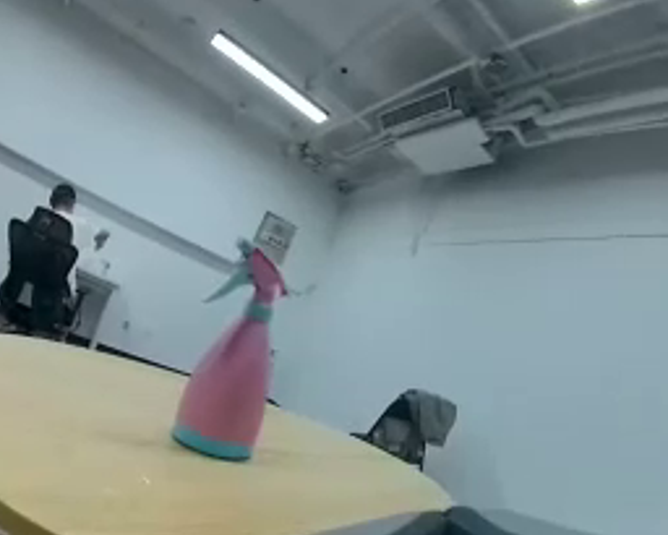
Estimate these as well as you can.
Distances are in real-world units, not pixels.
<question>If I drew a straight line from pixel (x=280, y=168) to pixel (x=648, y=61), how long would it be?</question>
<answer>roughly 5.02 meters</answer>
<question>Pick the nearer of pixel (x=551, y=6) and pixel (x=343, y=173).</question>
<answer>Pixel (x=551, y=6) is closer.</answer>
<question>camera to pixel (x=280, y=168) distance pls</question>
<answer>Roughly 6.17 meters from the viewpoint.</answer>
<question>Tell me the distance from the camera to pixel (x=296, y=199).</question>
<answer>About 6.32 meters.</answer>
<question>I need the actual distance from pixel (x=551, y=6) to pixel (x=533, y=418), not the on-screen one.</question>
<answer>Around 3.48 meters, point to point.</answer>
<question>How far into the scene is pixel (x=309, y=233), counting from the camera?</question>
<answer>The depth is 6.44 meters.</answer>
